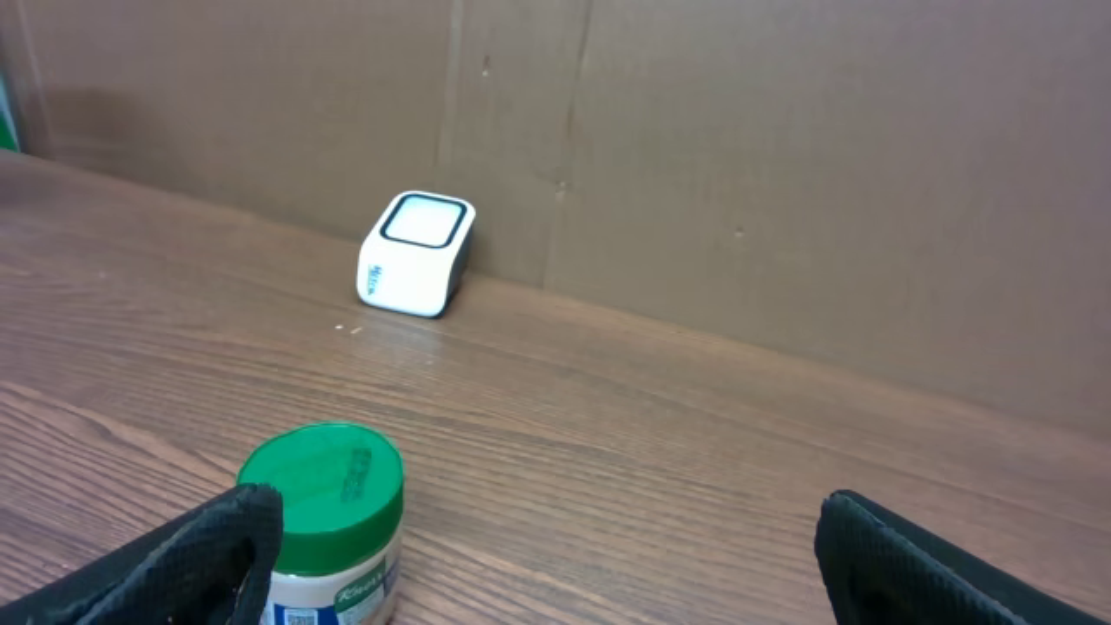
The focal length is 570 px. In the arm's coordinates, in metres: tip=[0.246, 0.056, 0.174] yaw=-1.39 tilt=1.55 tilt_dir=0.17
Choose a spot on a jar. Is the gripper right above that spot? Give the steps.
Jar: at (334, 467)
Spot straight below the gripper: below the picture
Offset right in the picture ≈ -0.077 m
Offset up in the picture ≈ 0.115 m
Picture right, in the arm's axes = (cos(yaw), sin(yaw)) = (cos(-1.39), sin(-1.39)) = (0.180, -0.984)
Picture up, in the arm's axes = (-sin(yaw), cos(yaw)) = (0.984, 0.180)
Move = offset right × picture right + offset up × picture up = -0.077 × (0.180, -0.984) + 0.115 × (0.984, 0.180) = (0.099, 0.096) m
Target = tip + move = (0.246, 0.056) + (0.099, 0.096) = (0.345, 0.152) m
Distance to move = √(0.099² + 0.096²) = 0.138 m
Lined up (within 0.02 m)? 0.138 ≥ 0.02, so no
